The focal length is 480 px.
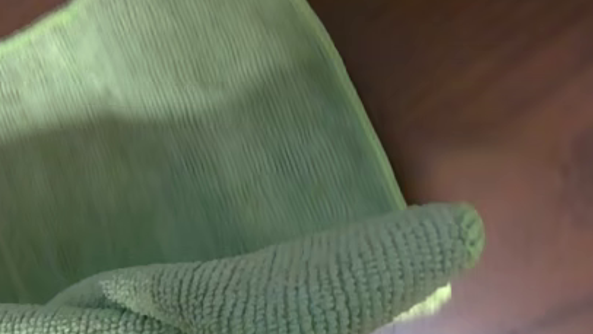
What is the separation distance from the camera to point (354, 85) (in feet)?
0.571

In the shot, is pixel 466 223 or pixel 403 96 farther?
pixel 403 96

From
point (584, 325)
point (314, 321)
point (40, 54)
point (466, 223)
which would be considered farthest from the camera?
point (40, 54)

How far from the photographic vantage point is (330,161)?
176 mm

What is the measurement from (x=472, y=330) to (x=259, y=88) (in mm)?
117

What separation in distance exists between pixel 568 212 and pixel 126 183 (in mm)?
162

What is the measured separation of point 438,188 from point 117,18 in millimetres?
139

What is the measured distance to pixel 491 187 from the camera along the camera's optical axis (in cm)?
16.7

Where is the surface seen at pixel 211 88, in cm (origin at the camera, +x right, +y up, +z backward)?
(-3.3, 3.0, -18.2)

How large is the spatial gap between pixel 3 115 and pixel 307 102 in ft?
0.435

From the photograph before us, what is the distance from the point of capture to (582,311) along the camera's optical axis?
164mm

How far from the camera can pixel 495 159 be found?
0.167 m

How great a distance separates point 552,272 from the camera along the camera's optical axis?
165mm

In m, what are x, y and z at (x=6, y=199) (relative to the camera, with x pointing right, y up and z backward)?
(-0.128, -0.014, -0.198)

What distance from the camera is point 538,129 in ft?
0.540

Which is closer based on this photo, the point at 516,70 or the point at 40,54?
the point at 516,70

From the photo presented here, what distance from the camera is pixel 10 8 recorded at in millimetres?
196

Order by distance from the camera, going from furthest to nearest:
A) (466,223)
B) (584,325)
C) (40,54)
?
(40,54) → (584,325) → (466,223)

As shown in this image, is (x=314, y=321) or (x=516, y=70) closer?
(x=314, y=321)

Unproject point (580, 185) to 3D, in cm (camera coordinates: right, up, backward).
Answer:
(9.3, -0.7, -16.3)

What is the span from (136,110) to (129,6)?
4.1cm

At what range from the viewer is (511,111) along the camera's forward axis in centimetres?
16.6

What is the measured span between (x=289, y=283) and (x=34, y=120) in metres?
0.163
